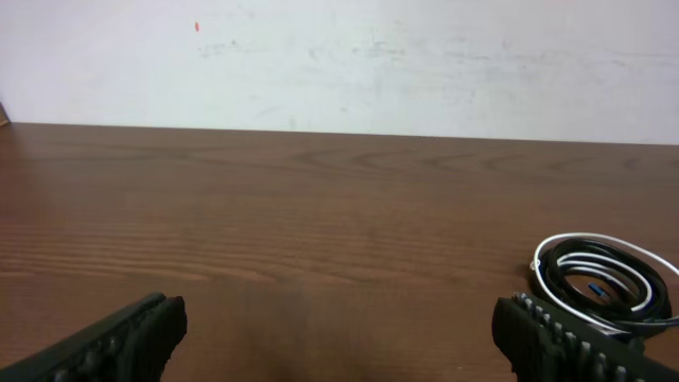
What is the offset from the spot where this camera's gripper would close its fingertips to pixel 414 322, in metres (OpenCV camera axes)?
(0.061, 0.075, 0.192)

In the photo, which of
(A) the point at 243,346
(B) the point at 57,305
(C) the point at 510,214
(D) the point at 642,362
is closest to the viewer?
(D) the point at 642,362

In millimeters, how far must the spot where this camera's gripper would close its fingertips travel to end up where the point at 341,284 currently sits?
230

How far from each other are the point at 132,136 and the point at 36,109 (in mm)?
184

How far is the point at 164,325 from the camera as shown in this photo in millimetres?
83

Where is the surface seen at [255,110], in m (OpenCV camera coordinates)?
(-0.150, -0.139, 0.596)

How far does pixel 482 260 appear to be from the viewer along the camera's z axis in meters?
0.354

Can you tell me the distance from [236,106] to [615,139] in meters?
0.694

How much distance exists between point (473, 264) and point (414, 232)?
0.071 meters

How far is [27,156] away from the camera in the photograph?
494mm

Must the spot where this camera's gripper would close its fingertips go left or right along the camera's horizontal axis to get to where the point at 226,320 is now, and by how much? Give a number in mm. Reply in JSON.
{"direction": "left", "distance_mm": 93}

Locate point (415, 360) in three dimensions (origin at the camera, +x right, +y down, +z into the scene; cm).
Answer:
(5.5, 12.7, 25.9)

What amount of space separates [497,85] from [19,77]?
789 millimetres

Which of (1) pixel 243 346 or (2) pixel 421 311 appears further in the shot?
(2) pixel 421 311

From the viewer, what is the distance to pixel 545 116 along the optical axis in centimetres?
60.7

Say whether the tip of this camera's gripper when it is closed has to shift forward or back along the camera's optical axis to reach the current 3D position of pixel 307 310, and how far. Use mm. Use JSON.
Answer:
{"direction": "forward", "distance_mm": 198}

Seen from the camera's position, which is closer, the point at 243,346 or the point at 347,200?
the point at 243,346

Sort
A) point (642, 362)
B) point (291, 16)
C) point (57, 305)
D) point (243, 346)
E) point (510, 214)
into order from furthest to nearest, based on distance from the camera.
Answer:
point (291, 16) > point (510, 214) > point (57, 305) > point (243, 346) > point (642, 362)

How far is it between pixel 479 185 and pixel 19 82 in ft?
2.457

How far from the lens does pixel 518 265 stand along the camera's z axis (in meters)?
0.350

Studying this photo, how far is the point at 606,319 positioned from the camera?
0.264 metres

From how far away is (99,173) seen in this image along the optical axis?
18.25 inches

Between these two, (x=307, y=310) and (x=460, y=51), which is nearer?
(x=307, y=310)

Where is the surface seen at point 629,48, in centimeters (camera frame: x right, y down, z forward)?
(46.3, -23.1, 55.0)

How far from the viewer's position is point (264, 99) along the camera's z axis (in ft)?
1.921

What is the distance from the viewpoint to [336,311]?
0.962 feet

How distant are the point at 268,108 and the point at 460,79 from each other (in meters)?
0.327
